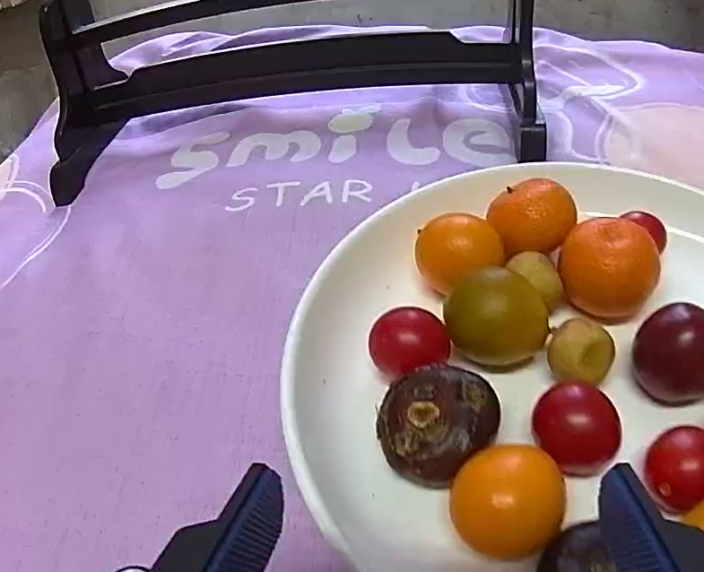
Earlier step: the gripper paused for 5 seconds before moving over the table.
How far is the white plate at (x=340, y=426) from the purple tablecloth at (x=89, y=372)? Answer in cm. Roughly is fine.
Around 14 centimetres
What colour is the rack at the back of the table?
The rack is black.
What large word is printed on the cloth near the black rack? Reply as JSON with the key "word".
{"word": "smile"}
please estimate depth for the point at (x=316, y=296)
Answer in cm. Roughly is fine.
Around 22 centimetres
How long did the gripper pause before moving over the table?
It paused for 5 seconds.
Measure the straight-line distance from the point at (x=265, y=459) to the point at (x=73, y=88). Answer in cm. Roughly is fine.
Around 34 centimetres
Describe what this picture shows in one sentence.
A round dish of small fruits and vegetables sits on a printed cloth near a dark rack, with two gripper fingers at the bottom edge.
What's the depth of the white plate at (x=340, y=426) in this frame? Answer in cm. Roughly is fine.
Around 19 centimetres
